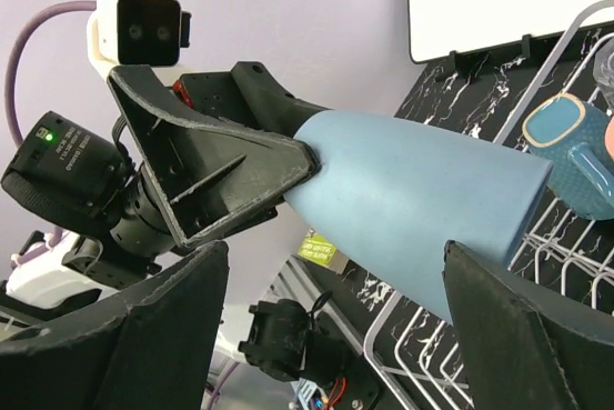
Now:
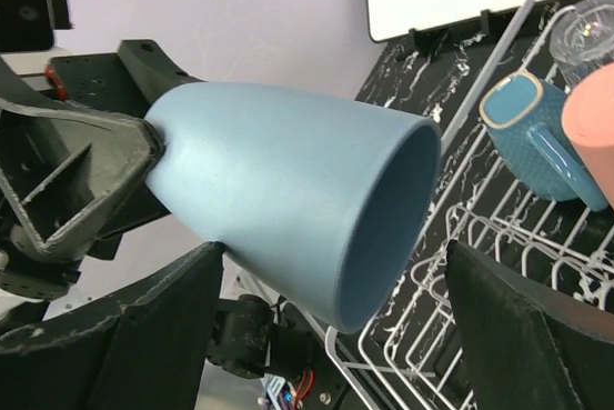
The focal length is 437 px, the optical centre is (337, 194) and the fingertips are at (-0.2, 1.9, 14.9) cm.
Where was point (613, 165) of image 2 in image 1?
out of view
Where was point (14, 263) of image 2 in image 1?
[109, 253]
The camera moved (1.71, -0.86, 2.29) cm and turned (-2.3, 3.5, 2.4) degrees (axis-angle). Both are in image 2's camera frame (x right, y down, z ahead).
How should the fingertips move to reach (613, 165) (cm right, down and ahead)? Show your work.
Same point in image 1: out of view, so can't triangulate
Depth by eye ≈ 24.9 cm
Right of the camera ≈ 16.0 cm
Down from the camera ≈ -1.7 cm
Offset = (right, down, depth) - fingertips = (16.0, -1.7, 24.9) - (-0.2, 1.9, 14.9) = (16.2, -3.6, 10.0) cm
Between the fingers? no
